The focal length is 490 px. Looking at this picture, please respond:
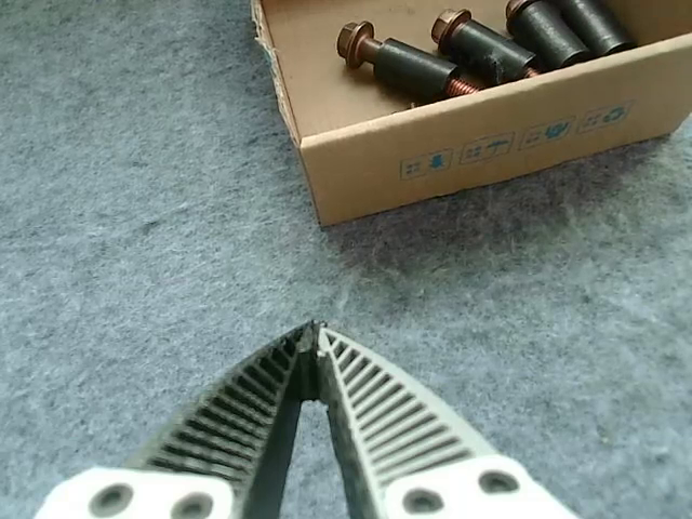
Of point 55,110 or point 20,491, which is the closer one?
point 20,491

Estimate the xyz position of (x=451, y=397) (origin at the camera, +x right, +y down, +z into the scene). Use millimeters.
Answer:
(35, 46, 163)

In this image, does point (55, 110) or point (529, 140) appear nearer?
point (529, 140)

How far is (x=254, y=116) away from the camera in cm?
22.7

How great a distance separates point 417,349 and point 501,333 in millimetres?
29

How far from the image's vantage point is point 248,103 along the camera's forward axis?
23.1cm

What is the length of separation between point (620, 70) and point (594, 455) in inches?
4.76

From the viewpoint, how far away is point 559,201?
19.0 centimetres

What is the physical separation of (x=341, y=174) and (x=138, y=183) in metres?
0.10

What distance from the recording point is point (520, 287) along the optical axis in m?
0.18

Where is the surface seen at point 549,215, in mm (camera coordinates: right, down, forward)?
(78, -17, 188)

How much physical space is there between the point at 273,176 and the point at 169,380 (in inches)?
3.62

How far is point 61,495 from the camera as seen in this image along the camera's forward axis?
2.78 inches

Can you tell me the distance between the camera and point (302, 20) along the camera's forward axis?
0.25 meters

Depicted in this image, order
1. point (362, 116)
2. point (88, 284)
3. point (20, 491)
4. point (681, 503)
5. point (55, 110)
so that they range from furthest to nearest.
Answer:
point (55, 110)
point (362, 116)
point (88, 284)
point (20, 491)
point (681, 503)

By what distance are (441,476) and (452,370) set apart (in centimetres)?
9.3

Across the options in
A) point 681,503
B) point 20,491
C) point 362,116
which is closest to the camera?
point 681,503

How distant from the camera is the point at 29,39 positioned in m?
0.27

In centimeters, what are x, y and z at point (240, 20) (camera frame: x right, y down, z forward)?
(-5.5, -12.5, 25.7)

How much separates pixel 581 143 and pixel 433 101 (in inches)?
2.48

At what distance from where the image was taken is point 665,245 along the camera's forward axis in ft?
0.58

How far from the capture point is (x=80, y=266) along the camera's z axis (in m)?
0.20
